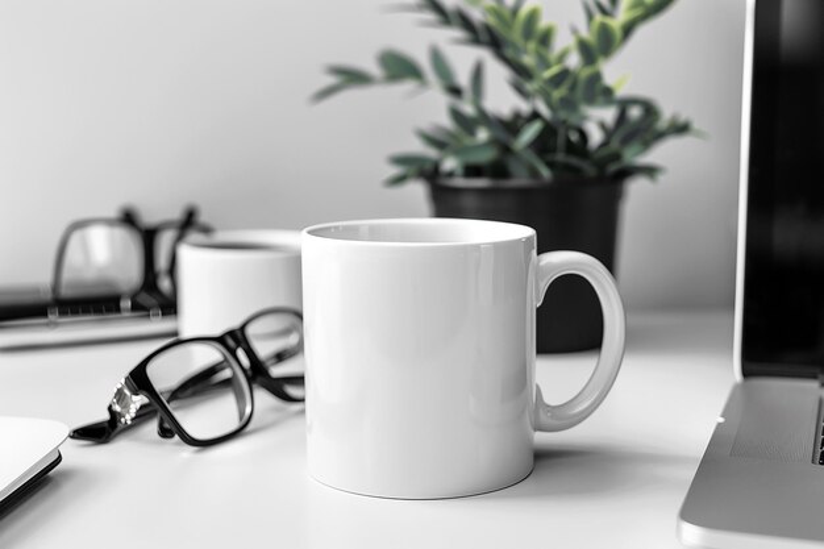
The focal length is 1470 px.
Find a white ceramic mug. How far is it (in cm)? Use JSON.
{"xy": [435, 353], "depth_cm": 53.6}
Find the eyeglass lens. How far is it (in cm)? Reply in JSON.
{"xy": [202, 389], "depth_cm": 67.4}
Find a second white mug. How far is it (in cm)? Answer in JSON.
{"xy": [234, 278], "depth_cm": 74.4}
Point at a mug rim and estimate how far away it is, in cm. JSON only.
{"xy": [499, 225], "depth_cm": 58.3}
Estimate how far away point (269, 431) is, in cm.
62.4
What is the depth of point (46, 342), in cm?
76.6
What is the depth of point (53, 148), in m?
0.86
